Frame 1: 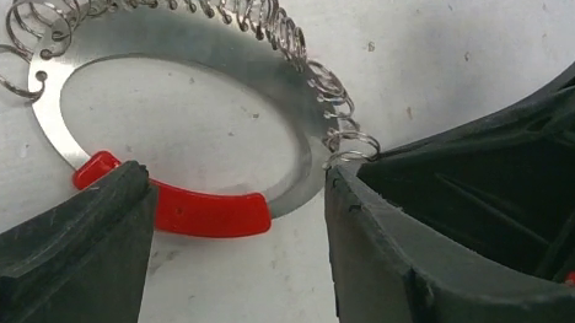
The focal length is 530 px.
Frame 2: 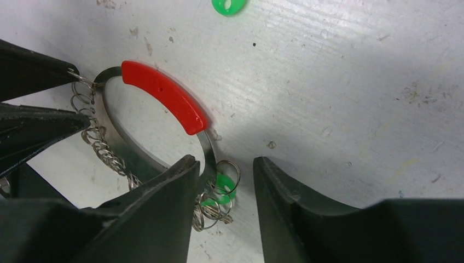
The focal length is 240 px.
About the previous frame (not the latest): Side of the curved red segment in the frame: left.
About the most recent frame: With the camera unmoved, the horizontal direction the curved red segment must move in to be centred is right.
